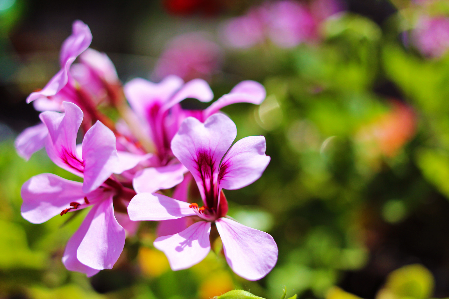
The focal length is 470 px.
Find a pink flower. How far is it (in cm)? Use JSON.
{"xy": [84, 194], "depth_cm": 12.0}
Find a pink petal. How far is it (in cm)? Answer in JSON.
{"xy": [204, 147], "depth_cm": 11.1}
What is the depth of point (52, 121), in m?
0.11
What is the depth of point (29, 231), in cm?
17.6
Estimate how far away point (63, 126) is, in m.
0.11
